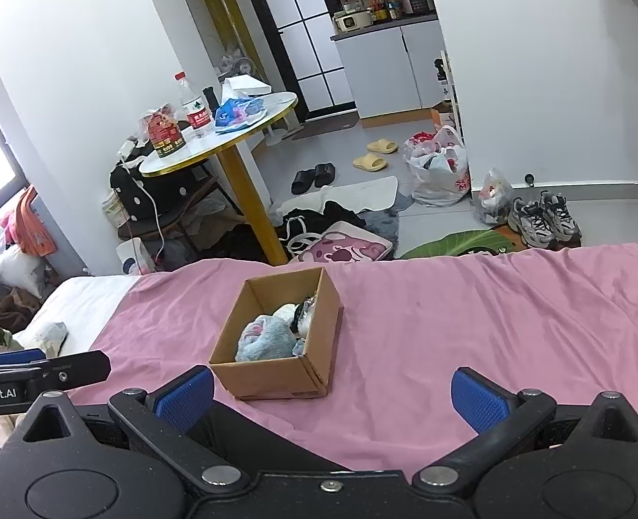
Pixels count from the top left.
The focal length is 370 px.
Operator: Farther one, point x=434, y=86 or point x=416, y=239?
(A) point x=416, y=239 (B) point x=434, y=86
Robot: B
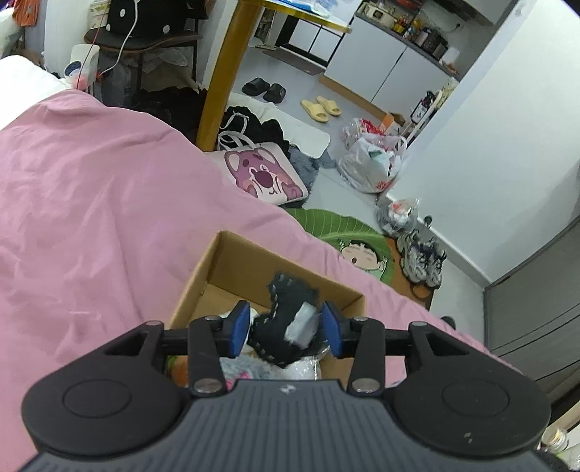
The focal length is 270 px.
Operator: Farther one, point x=132, y=108 or point x=422, y=137?
(A) point x=132, y=108 (B) point x=422, y=137
Robot: B
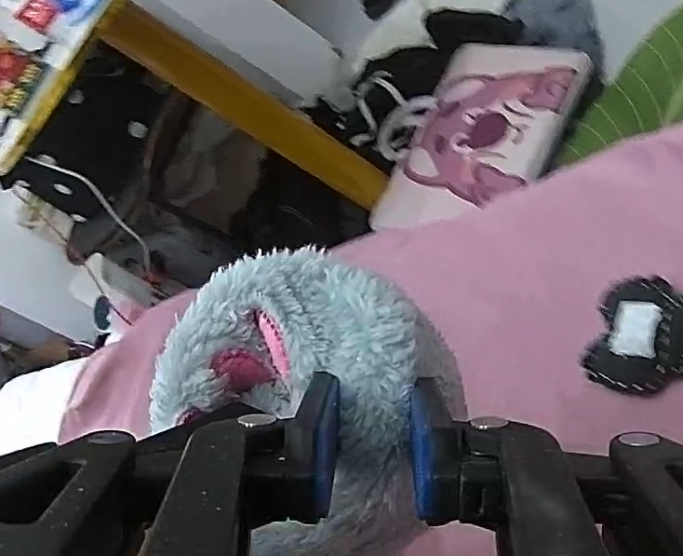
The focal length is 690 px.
Operator: Farther one, point x=194, y=333 or point x=324, y=165?
(A) point x=194, y=333 (B) point x=324, y=165
Robot: B
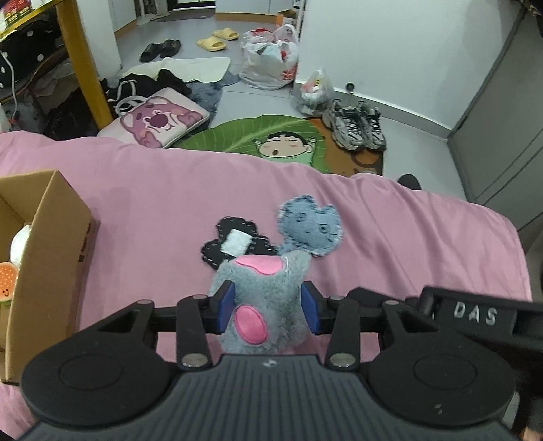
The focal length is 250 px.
Operator: Farther one, point x=405, y=137 or point x=444, y=56?
(A) point x=405, y=137 (B) point x=444, y=56
Robot: A
